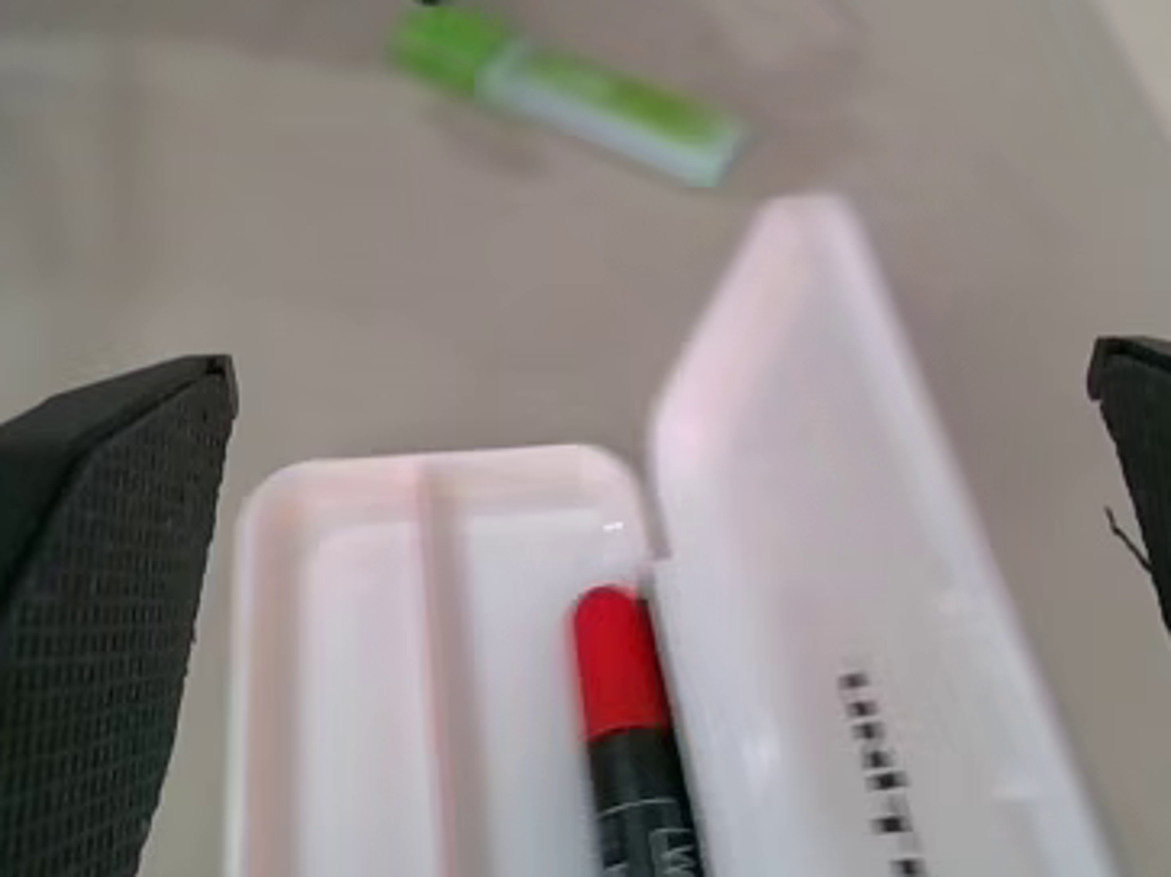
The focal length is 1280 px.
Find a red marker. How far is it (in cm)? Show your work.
Pixel: (643, 810)
Edge pixels: (596, 837), (692, 821)
Size in the image = sqrt((692 - 596)^2 + (837 - 821)^2) = 97 px
True size: about 1.7 cm
Depth = focal length * true size / size in the image = 1280 * 1.7 / 97 = 22.4 cm
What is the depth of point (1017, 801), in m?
0.15
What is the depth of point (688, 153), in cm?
34.5
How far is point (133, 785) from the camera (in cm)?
7.7
